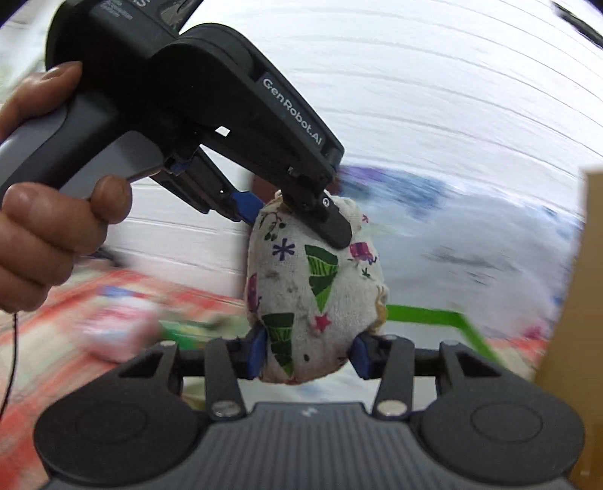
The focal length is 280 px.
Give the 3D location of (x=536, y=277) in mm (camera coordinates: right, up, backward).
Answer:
(392, -30, -369)

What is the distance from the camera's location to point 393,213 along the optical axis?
40.0cm

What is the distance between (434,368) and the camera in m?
0.08

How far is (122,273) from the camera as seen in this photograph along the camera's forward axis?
476mm

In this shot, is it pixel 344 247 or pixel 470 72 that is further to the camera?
pixel 470 72

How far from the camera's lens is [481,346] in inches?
10.12

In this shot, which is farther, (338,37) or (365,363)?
(338,37)

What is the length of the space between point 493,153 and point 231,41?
46.1 cm

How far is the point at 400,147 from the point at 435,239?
0.503ft

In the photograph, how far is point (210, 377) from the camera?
0.07 m

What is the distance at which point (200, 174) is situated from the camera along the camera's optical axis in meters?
0.15

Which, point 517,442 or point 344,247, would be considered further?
point 344,247

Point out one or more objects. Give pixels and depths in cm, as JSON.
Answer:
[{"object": "pouch", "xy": [313, 290], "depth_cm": 12.0}, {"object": "blurred pink-and-white packet", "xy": [117, 328], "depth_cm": 24.0}]

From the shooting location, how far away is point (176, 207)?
19.44 inches

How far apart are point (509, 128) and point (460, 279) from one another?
281 millimetres

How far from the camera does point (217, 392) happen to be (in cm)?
6.2

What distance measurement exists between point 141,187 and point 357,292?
55.9cm

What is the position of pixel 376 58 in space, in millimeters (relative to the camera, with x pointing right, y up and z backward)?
(112, 336, -372)
